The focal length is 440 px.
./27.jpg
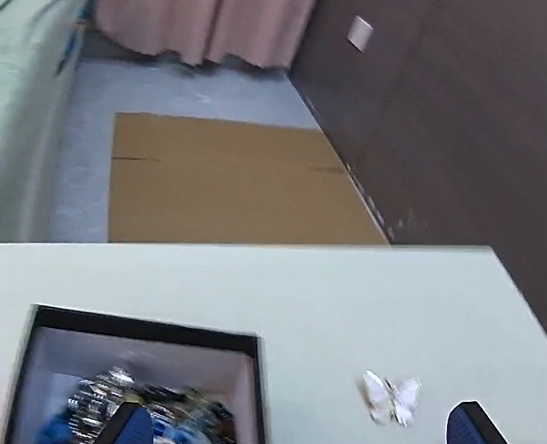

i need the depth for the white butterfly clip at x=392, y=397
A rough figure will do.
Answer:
25 centimeters
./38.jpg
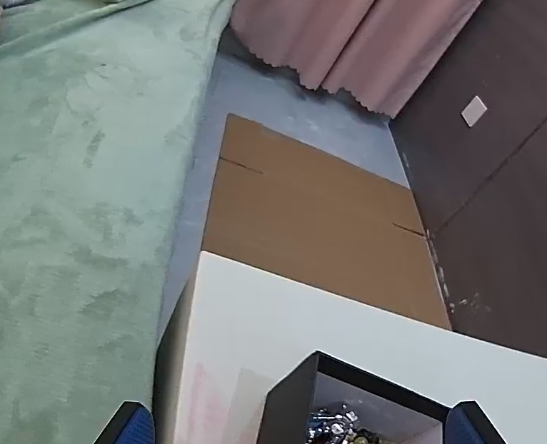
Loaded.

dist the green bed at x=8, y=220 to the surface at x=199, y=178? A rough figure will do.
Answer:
81 centimeters
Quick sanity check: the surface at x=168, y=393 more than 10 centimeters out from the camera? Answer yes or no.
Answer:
yes
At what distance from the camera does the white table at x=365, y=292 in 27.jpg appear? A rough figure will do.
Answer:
31 centimeters
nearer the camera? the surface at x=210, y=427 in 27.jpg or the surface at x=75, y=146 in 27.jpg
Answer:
the surface at x=210, y=427 in 27.jpg
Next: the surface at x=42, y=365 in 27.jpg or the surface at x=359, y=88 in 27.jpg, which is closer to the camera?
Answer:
the surface at x=42, y=365 in 27.jpg
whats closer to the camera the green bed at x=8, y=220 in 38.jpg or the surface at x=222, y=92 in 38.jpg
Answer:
the green bed at x=8, y=220 in 38.jpg
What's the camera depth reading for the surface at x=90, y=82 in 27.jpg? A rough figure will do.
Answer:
133 centimeters
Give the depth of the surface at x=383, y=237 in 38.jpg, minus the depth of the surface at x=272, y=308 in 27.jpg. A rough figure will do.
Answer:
93 centimeters
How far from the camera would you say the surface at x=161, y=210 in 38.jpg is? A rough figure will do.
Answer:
32 centimeters
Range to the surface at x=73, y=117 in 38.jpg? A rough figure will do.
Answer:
34 centimeters
